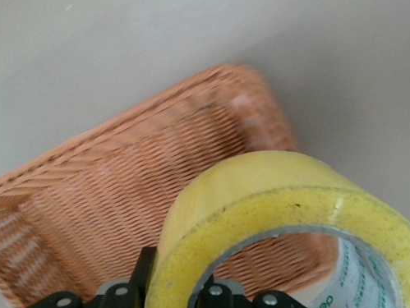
Q: How far away does the tape near (291,217) sit from the point where this was shot? I need it in cm.
A: 11.5 cm from the camera.
Q: How far away does the spot at (210,51) sit from the point where this was shot? I need it in cm.
A: 31.2 cm from the camera.
Q: How far away does the spot at (313,225) sit from the point where this was shot? I need it in cm.
A: 11.8 cm from the camera.
Q: How far away does the spot at (21,144) sit from the point where this was shot? I need it in cm.
A: 34.7 cm from the camera.
Q: How far away does the spot at (29,134) sit from the point where this was shot? I need it in cm.
A: 34.3 cm from the camera.
Q: How far away does the spot at (266,41) sit from the point where this was shot? I need it in cm.
A: 30.8 cm from the camera.
